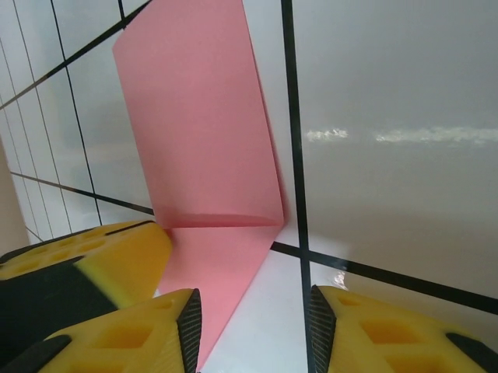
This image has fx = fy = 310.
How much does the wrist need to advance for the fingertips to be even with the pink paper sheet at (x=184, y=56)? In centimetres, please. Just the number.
6.8
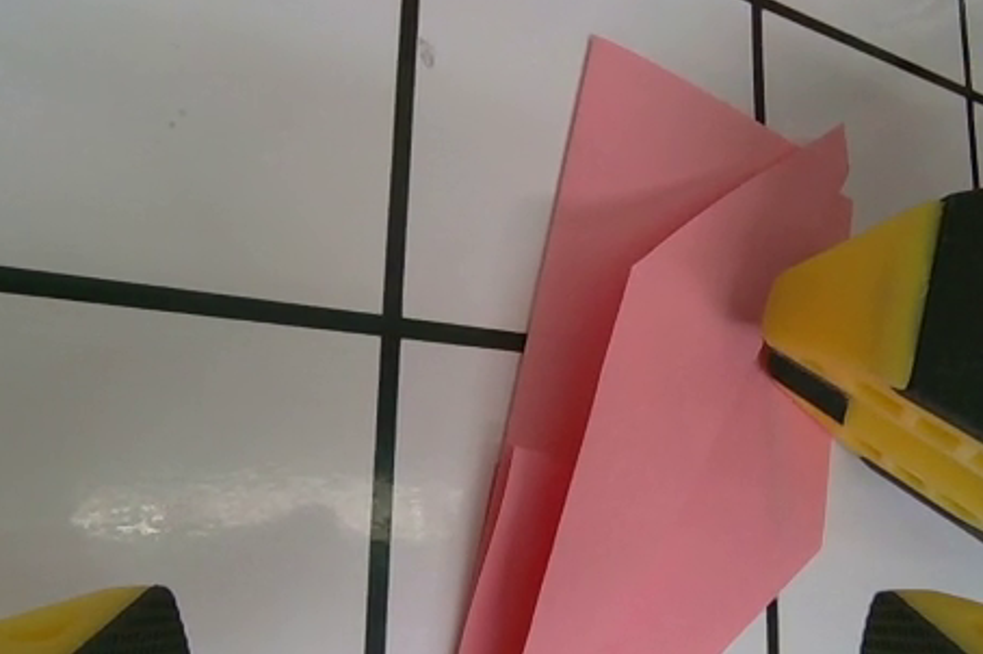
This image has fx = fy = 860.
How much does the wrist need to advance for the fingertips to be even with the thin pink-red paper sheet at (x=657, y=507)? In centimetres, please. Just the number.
8.0
